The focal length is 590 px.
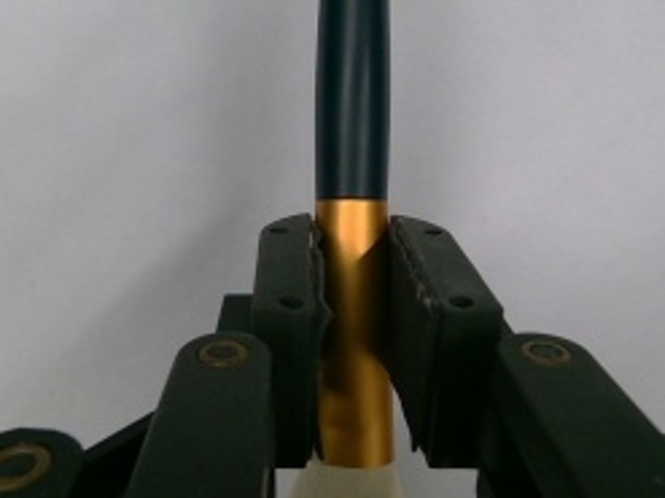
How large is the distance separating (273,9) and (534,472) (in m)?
0.121

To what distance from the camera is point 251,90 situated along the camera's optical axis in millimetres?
144

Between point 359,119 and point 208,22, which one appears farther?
point 208,22

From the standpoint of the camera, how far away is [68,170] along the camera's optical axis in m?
0.142

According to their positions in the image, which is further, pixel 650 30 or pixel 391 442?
pixel 650 30

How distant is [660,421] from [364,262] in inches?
4.08

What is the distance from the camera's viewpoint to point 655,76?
14.6cm

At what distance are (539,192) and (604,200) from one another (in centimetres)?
1.6

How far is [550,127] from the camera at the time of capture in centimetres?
14.6

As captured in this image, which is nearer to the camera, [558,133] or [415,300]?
[415,300]

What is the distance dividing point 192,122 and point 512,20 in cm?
8.2

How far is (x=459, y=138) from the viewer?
145mm

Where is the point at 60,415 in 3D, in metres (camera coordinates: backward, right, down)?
(-0.142, -0.068, 0.042)

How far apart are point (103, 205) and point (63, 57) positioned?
0.038 meters

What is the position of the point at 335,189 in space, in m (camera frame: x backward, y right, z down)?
(-0.088, 0.000, -0.009)

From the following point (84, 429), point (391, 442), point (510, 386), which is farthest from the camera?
point (84, 429)

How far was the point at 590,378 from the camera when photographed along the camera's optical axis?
70 millimetres

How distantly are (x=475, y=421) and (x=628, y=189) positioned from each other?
0.093 metres

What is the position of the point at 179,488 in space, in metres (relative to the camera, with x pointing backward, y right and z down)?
(-0.051, -0.014, 0.021)

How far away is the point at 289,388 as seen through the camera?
0.075 metres

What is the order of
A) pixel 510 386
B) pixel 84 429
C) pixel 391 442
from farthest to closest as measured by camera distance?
1. pixel 84 429
2. pixel 391 442
3. pixel 510 386

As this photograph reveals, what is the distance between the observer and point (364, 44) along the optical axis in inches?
3.41

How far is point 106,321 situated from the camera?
0.142m
